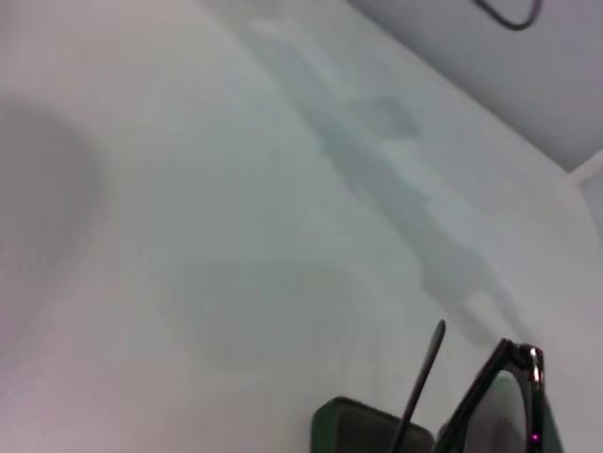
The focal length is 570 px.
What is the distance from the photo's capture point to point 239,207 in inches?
10.87

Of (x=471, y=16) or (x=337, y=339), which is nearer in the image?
(x=337, y=339)

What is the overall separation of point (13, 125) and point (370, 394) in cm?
18.7

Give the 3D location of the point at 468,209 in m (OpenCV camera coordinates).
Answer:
(0.120, -0.014, 0.427)

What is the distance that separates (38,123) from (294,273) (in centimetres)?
12.7

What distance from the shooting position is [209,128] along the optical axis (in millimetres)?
296

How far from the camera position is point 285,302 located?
258 mm

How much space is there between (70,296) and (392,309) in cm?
16.6

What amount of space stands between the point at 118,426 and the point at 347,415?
87mm

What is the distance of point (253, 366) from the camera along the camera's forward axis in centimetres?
22.8

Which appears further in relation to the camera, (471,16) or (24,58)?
(471,16)

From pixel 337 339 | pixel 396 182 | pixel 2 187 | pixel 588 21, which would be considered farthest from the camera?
pixel 588 21

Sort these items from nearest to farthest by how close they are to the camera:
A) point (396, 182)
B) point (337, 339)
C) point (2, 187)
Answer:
point (2, 187) < point (337, 339) < point (396, 182)

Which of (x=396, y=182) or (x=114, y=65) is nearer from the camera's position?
(x=114, y=65)

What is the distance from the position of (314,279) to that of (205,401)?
0.295ft

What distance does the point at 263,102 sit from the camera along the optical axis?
1.116 ft

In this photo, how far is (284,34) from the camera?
0.405 metres

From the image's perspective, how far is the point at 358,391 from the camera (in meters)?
0.256

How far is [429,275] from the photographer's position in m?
0.344

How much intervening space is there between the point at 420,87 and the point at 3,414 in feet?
1.404

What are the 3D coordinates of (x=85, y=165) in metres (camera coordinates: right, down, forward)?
(-0.091, -0.025, 0.235)

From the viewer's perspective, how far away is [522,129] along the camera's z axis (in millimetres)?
600

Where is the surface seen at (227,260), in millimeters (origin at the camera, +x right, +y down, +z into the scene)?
(-36, 14, 252)
